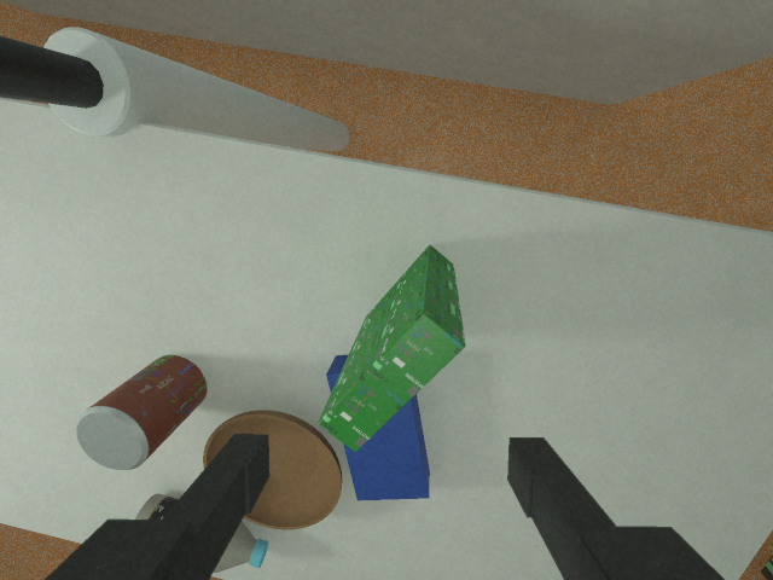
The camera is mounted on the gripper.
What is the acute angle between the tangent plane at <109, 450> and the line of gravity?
~90 deg

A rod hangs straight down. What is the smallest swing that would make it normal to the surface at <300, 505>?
~42 deg

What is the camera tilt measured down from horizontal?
~70 deg

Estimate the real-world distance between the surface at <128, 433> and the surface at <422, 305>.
~32.1 cm

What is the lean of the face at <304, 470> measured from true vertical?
~90 deg

